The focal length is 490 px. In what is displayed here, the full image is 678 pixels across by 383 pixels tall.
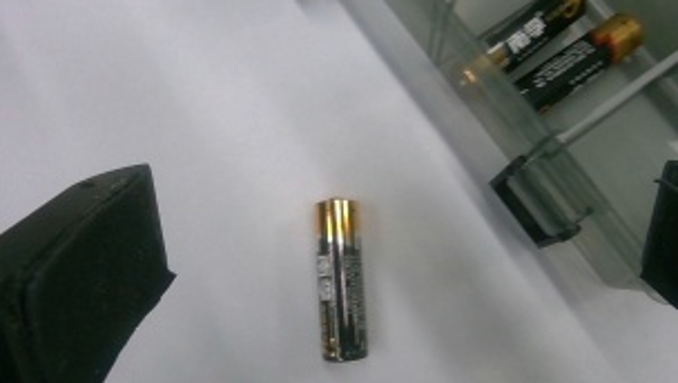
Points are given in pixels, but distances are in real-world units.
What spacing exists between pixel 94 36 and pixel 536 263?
6.96 inches

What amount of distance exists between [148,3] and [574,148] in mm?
162

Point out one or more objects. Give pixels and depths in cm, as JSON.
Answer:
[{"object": "loose battery", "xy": [342, 281], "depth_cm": 14.6}]

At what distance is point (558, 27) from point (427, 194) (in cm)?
7.1

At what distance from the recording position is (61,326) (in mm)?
63

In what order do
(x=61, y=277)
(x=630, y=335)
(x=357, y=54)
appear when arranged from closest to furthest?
(x=61, y=277)
(x=630, y=335)
(x=357, y=54)

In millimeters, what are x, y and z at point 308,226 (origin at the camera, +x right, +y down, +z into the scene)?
(-10, 11, 163)

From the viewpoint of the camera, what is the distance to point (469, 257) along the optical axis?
0.510 feet

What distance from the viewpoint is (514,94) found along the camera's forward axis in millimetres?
119

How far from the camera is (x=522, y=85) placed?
15.2 cm

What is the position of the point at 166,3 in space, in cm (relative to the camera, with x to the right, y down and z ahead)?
(-6.4, -7.0, 18.3)

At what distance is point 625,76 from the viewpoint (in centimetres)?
15.9

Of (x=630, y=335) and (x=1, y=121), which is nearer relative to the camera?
(x=630, y=335)

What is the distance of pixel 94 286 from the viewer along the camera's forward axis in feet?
0.230

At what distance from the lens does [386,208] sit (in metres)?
0.161

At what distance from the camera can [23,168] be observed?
0.178m

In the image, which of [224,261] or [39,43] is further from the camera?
[39,43]
